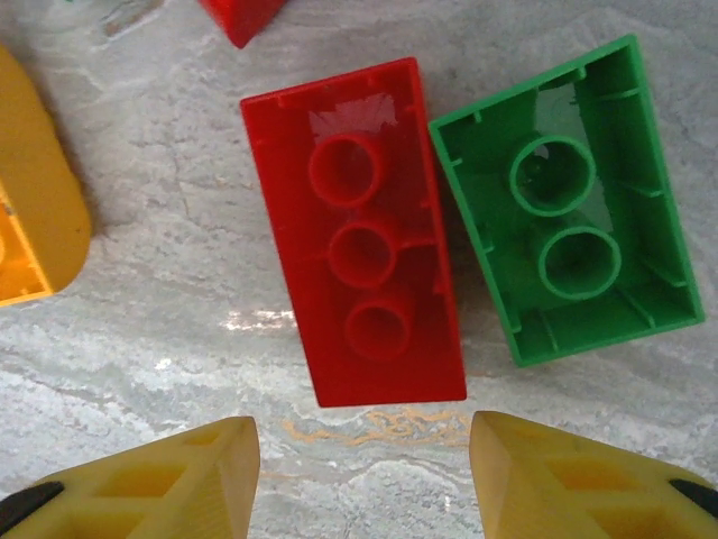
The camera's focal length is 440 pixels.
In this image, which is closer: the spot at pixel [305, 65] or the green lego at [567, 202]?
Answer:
The green lego at [567, 202] is in front.
